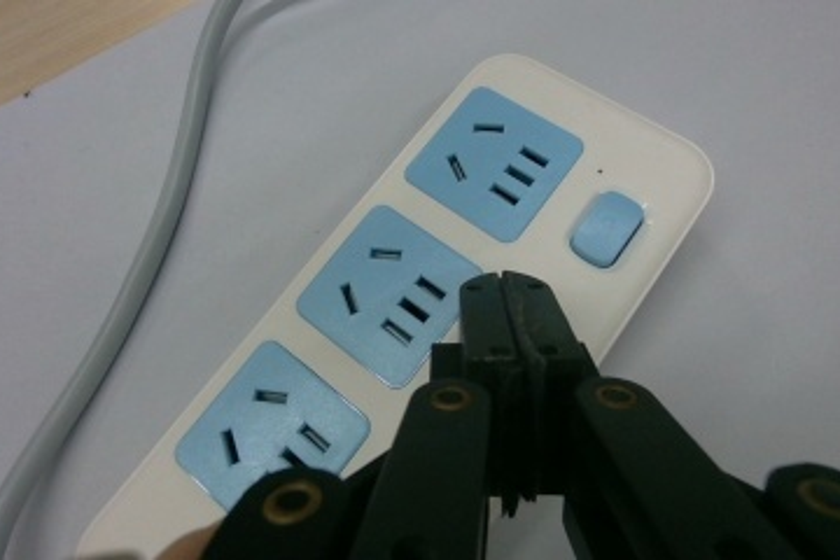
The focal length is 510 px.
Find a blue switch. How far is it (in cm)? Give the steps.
Location: (612, 220)
Edges: (586, 215), (627, 242)
Size in the image = √((627 − 586)² + (242 − 215)²) = 49 px
Real size ≈ 1.1 cm
Distance = focal length × real size / size in the image = 510 × 1.1 / 49 = 11.4 cm
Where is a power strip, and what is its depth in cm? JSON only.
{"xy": [540, 185], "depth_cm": 12.4}
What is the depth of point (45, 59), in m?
0.23
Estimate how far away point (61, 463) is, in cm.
14.6
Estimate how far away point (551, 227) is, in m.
0.12
